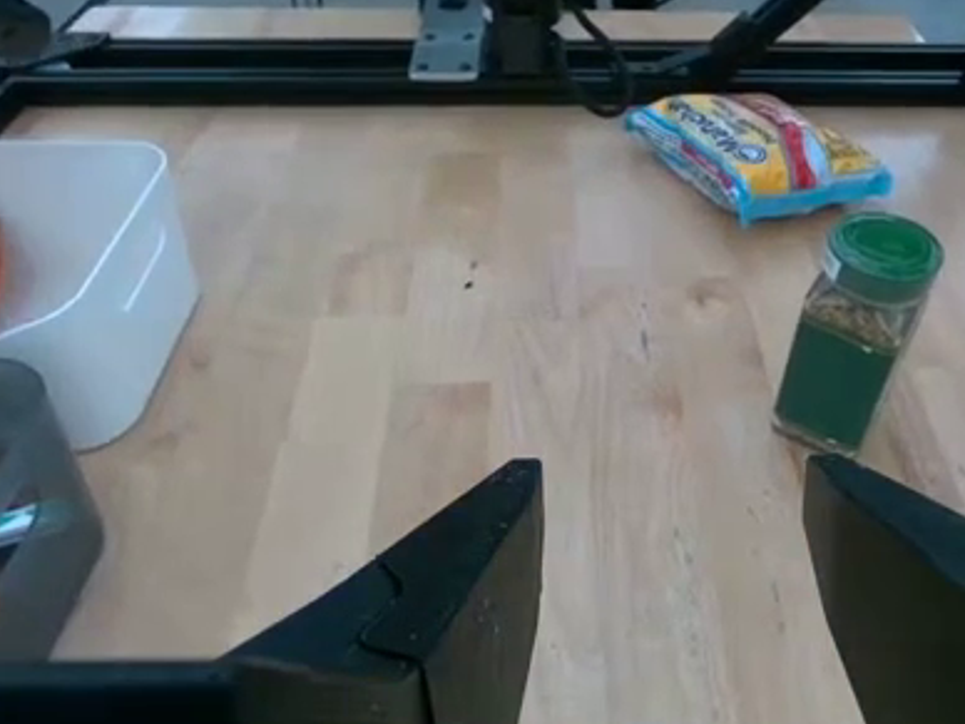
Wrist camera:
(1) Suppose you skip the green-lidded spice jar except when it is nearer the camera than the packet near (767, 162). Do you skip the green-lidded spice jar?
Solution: no
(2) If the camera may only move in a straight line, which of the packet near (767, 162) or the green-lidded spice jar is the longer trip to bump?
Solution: the packet
